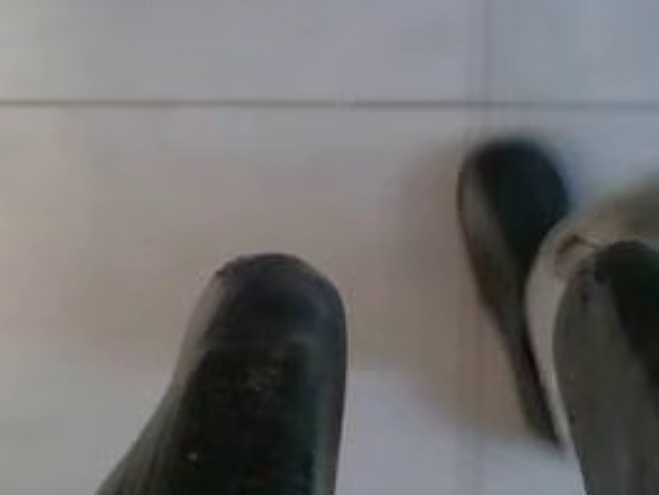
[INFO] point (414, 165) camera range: 24 inches.
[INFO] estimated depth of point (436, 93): 24 inches.
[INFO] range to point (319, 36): 24 inches.
